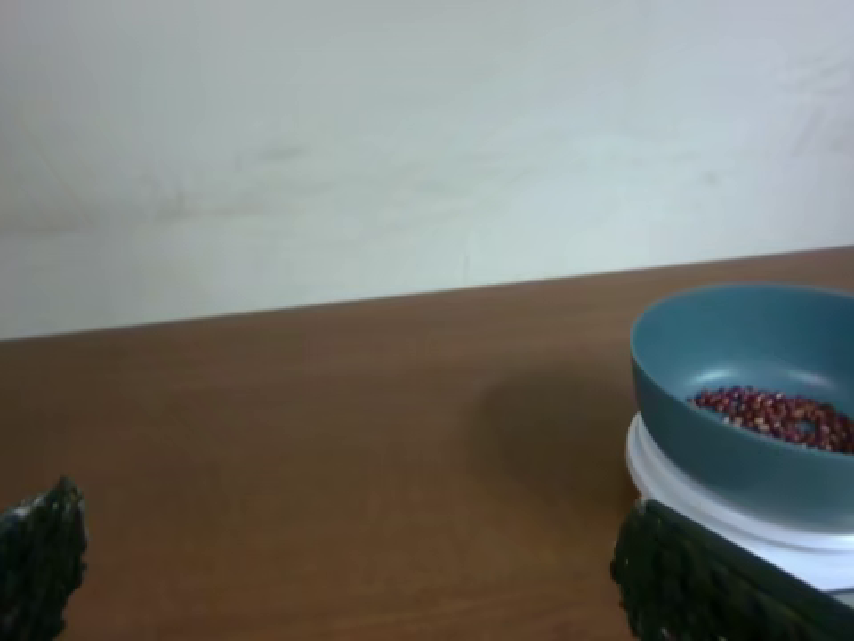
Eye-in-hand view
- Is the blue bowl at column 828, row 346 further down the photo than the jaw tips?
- No.
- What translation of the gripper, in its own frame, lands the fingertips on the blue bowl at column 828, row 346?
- Move the gripper 28.8 centimetres right, 9.6 centimetres down and 23.9 centimetres forward.
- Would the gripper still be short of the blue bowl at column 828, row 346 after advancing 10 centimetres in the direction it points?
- yes
